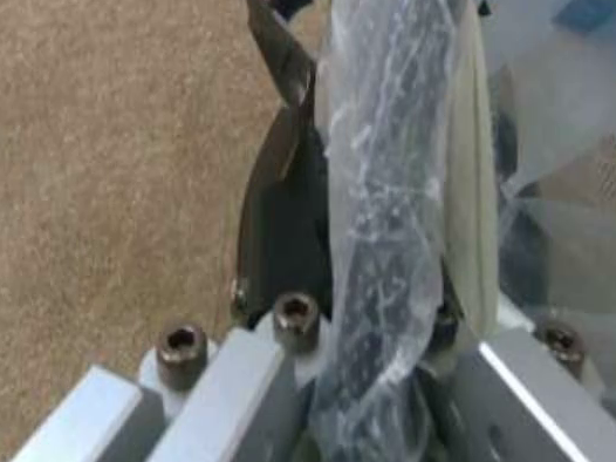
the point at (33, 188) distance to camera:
339 mm
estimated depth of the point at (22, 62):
356 mm
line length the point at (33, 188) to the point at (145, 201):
69 mm
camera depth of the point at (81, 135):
351 mm
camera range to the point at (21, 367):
317 mm
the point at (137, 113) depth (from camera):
360 mm
